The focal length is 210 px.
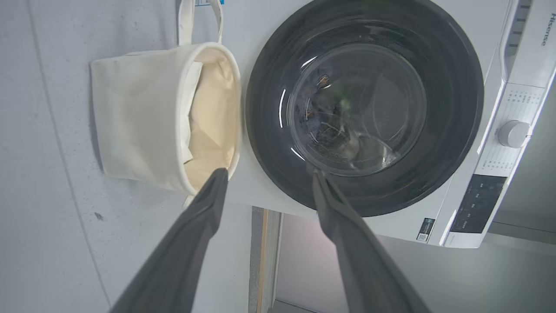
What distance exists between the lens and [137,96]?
14.16 inches

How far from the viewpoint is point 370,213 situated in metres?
0.498

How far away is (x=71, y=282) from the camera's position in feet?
1.315

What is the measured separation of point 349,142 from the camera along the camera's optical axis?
1.754 feet

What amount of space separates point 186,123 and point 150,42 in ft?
0.687

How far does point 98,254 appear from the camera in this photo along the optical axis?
1.480 ft

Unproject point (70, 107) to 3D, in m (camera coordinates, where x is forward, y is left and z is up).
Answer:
(0.364, 0.365, 0.079)

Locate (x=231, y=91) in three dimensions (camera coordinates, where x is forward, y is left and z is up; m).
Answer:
(0.536, 0.113, 0.149)

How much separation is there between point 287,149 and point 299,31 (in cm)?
26.5

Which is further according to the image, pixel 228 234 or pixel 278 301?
pixel 278 301

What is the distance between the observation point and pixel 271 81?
48.9cm

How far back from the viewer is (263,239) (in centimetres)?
147.1

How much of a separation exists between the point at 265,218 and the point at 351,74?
1.138 metres

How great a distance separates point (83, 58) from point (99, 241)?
14.75 inches

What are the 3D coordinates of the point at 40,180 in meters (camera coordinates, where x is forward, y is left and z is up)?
(0.335, 0.392, -0.049)

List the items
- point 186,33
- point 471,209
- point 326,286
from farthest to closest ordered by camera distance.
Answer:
point 326,286 → point 471,209 → point 186,33

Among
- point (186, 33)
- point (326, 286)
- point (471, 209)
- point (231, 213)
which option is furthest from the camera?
point (326, 286)

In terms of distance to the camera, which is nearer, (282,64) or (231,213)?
(282,64)

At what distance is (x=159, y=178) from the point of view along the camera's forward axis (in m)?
0.376

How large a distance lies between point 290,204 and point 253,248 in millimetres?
1044

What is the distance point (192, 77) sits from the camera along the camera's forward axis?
49.7 cm

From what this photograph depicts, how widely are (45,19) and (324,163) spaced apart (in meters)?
0.598

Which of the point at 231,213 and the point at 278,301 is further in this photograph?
the point at 278,301
